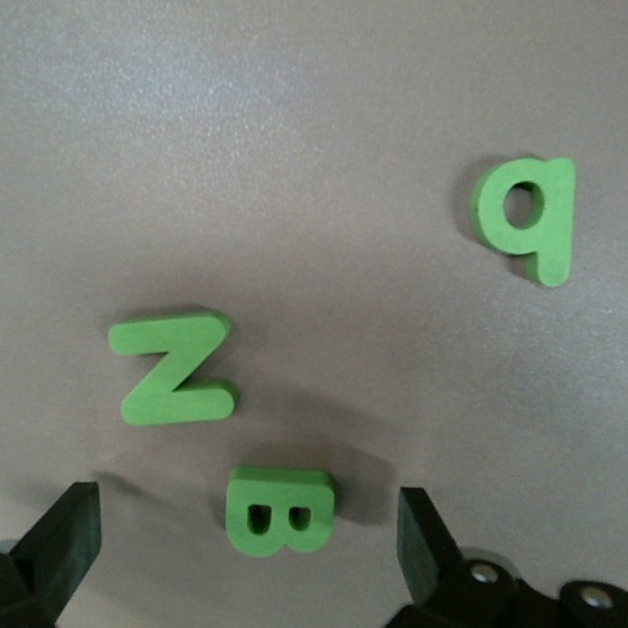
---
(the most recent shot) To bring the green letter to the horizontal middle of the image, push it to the left.
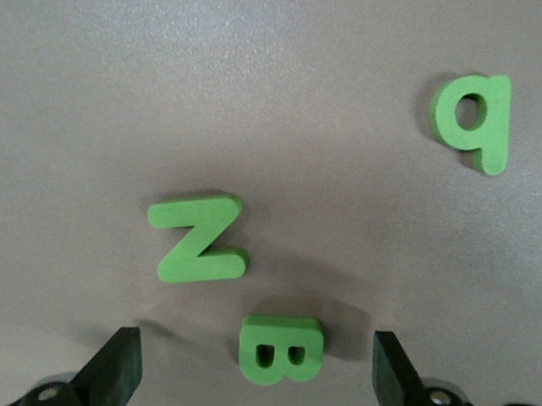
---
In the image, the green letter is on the right.
